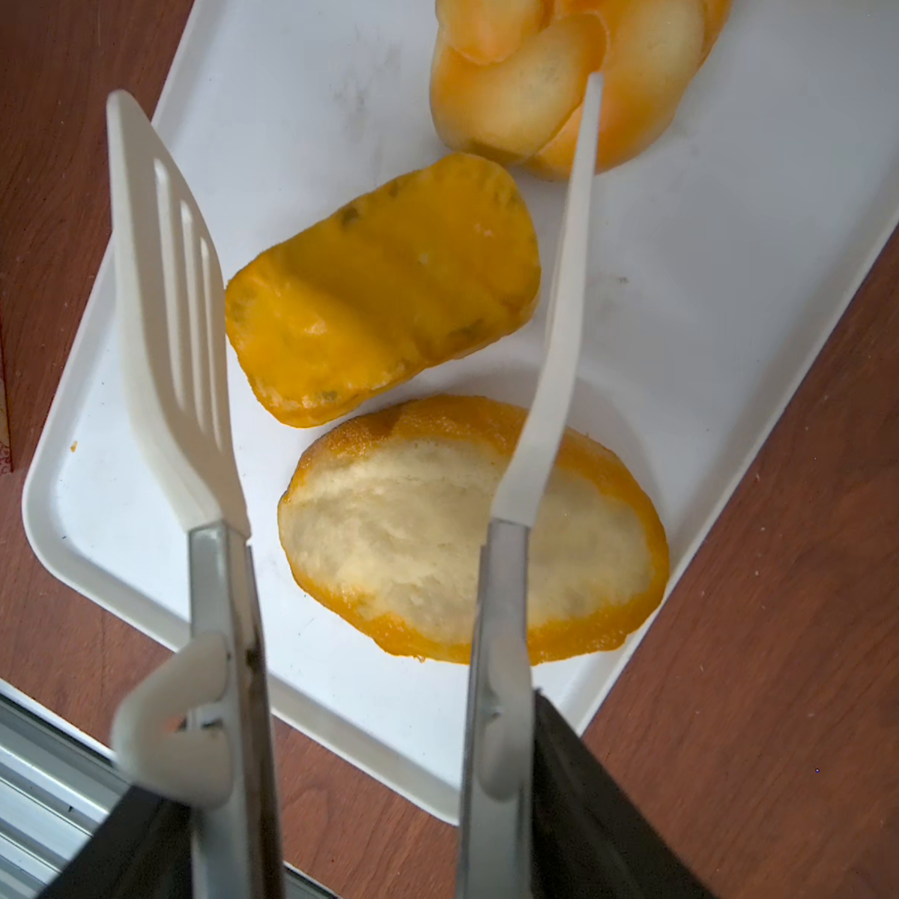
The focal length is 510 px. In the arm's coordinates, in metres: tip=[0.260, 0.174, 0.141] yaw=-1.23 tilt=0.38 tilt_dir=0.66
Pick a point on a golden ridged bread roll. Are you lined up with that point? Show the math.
Golden ridged bread roll: pixel (387, 497)
Where the gripper would land: (405, 588)
Gap right in the image ≈ -0.007 m
Gap up in the image ≈ 0.026 m
Image right, in the arm's axes = (cos(yaw), sin(yaw)) = (cos(-1.23), sin(-1.23)) = (0.334, -0.942)
Image up, in the arm's axes = (-sin(yaw), cos(yaw)) = (0.942, 0.334)
Move = gap right × image right + gap up × image up = -0.007 × (0.334, -0.942) + 0.026 × (0.942, 0.334) = (0.022, 0.015) m
Target = tip + move = (0.260, 0.174) + (0.022, 0.015) = (0.282, 0.189) m
Length of the move = √(0.022² + 0.015²) = 0.027 m
Lined up (within 0.02 m)? 0.027 ≥ 0.02, so no
